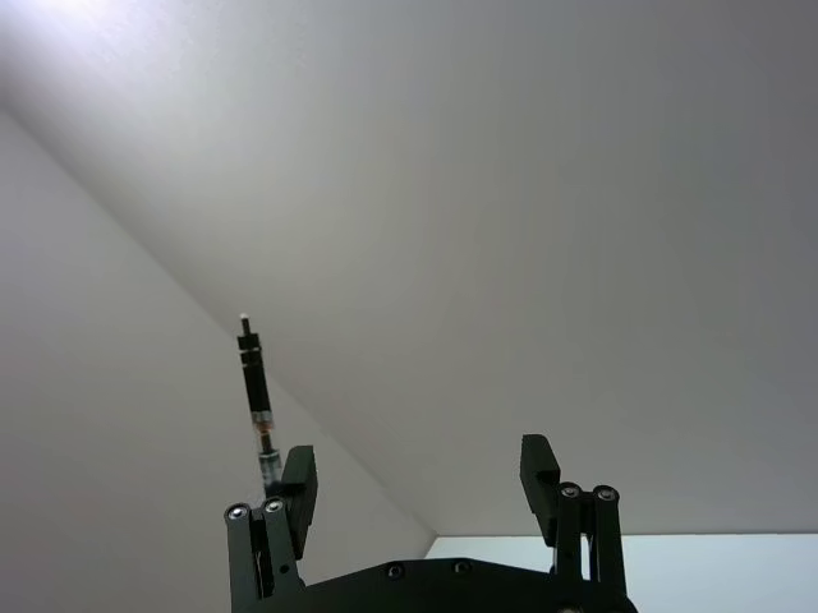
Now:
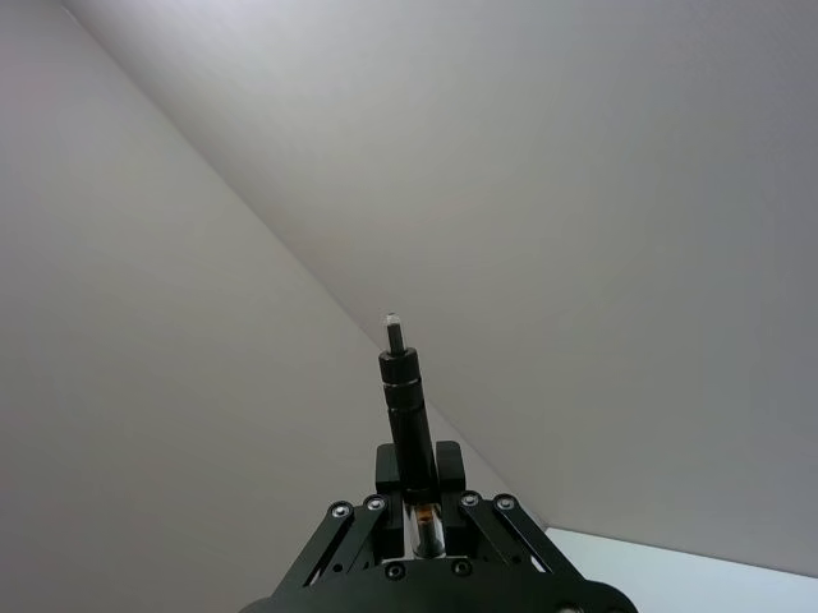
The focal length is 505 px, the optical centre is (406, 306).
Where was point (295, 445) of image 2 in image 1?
[204, 476]
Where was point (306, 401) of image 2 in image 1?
[214, 436]
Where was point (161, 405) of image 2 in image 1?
[74, 445]
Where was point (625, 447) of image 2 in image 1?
[479, 450]
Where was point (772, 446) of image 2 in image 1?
[565, 432]
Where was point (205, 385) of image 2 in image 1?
[117, 425]
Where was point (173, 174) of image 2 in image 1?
[88, 236]
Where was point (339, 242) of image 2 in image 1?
[242, 293]
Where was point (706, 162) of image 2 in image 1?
[480, 234]
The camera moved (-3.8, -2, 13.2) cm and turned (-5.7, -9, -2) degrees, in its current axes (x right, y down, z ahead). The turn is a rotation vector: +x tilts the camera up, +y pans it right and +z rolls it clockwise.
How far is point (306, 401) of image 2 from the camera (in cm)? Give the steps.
Match in image 1: (214, 436)
Lens distortion: small
Corrected for the turn = (214, 436) rotated by (5.7, 9, 2) degrees = (300, 374)
Parallax in y = 374 - 401 = -27 px
Pixels from centre = 374 - 306 = 68 px
Depth = (focal length * move down - pixels from centre * move ahead) / parallax = (505 * (-2) - 68 * 13.2) / (-27) = (-1010 - 897.6) / (-27) = -1907.6 / (-27) = 70.7 cm
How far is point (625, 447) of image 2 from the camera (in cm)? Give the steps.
Match in image 1: (479, 450)
Lens distortion: small
Corrected for the turn = (479, 450) rotated by (5.7, 9, 2) degrees = (555, 405)
Parallax in x = 555 - 625 = -70 px
Pixels from centre = 555 - 406 = 149 px
Depth = (focal length * move right - pixels from centre * move ahead) / parallax = (505 * (-3.8) - 149 * 13.2) / (-70) = (-1919 - 1966.8) / (-70) = -3885.8 / (-70) = 55.5 cm
